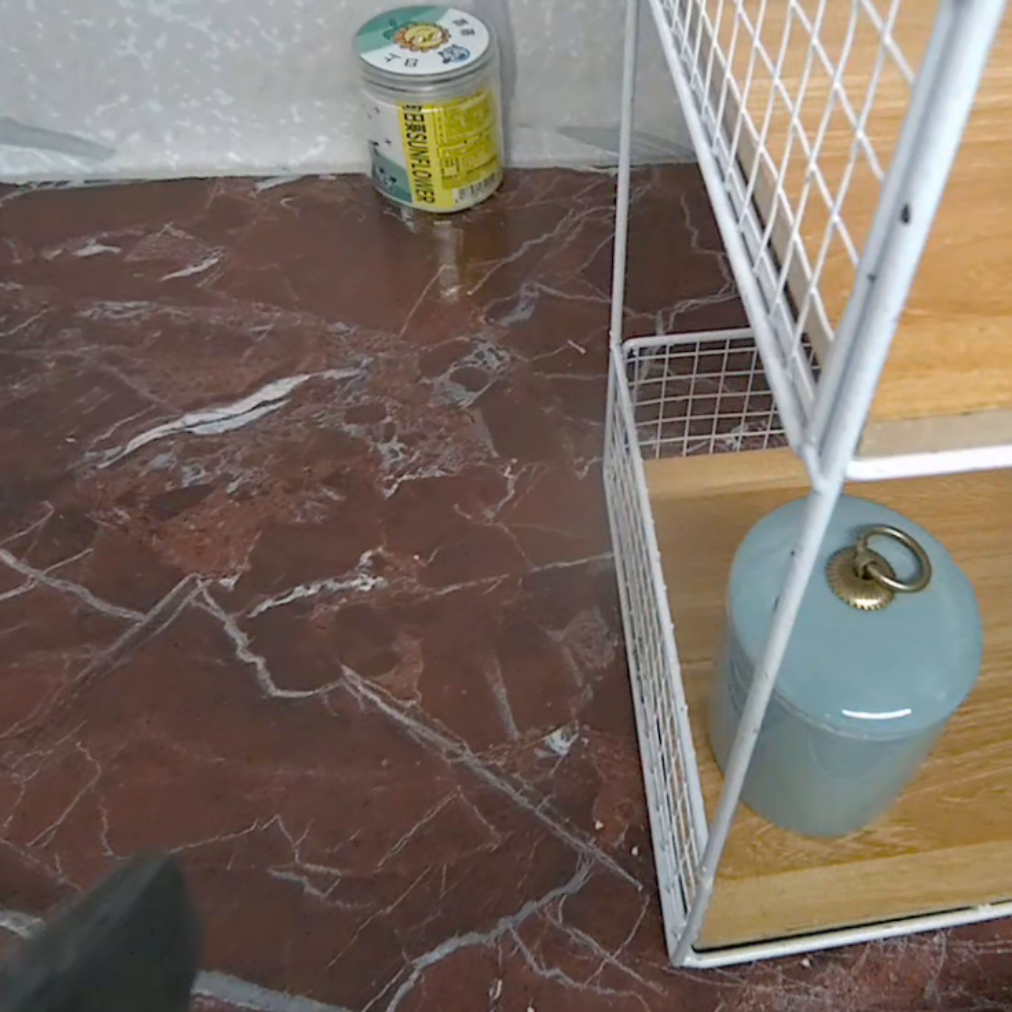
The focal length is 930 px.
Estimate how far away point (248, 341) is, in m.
0.48
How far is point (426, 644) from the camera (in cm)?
38.0
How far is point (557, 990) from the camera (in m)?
0.30
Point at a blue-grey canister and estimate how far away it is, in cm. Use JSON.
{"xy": [888, 634], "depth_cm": 27.7}
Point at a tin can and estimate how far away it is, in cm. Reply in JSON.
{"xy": [421, 50], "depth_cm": 51.9}
